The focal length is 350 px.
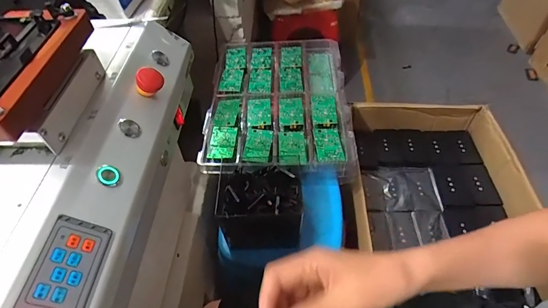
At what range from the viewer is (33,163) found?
302 millimetres

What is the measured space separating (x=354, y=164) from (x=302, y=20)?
0.71 metres

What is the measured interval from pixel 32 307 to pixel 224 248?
0.49 m

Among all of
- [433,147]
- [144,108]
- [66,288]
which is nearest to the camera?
[66,288]

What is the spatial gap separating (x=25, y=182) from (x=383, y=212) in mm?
823

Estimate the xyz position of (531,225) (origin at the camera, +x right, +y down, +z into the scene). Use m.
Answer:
(0.275, 0.076, 0.369)

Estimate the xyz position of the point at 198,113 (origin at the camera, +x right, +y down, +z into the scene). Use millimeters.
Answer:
(-295, -159, 1344)

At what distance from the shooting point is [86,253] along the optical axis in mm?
270

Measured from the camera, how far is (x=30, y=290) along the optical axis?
0.24 metres

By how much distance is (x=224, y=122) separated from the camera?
0.85 metres

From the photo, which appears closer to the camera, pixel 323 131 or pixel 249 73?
pixel 323 131

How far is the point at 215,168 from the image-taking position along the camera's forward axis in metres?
0.78

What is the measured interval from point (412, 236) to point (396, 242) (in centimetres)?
4.5

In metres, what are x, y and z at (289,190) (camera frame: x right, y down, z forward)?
(0.030, 0.072, 0.678)

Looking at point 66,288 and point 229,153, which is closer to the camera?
point 66,288

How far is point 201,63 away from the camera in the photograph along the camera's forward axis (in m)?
1.21

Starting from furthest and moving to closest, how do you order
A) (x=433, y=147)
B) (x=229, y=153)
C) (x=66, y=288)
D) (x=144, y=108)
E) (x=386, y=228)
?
1. (x=433, y=147)
2. (x=386, y=228)
3. (x=229, y=153)
4. (x=144, y=108)
5. (x=66, y=288)

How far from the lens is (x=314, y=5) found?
1215 mm

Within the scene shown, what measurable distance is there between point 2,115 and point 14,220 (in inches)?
3.19

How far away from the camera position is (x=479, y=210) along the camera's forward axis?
35.33 inches

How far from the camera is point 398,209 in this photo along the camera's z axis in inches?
36.65

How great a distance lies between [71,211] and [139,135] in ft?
0.33
